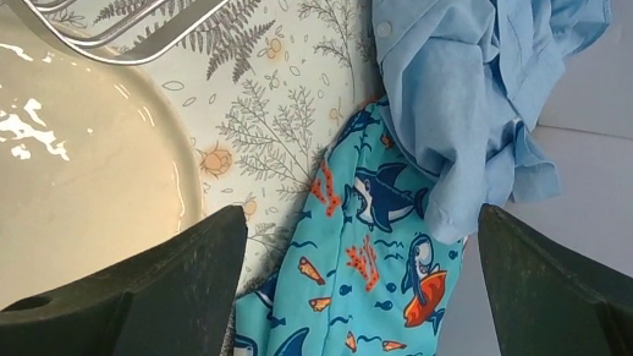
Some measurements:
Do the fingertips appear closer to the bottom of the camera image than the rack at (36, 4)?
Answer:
Yes.
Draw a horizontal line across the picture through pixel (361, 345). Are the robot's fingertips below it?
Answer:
No.
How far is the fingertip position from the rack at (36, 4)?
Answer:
0.172 m.
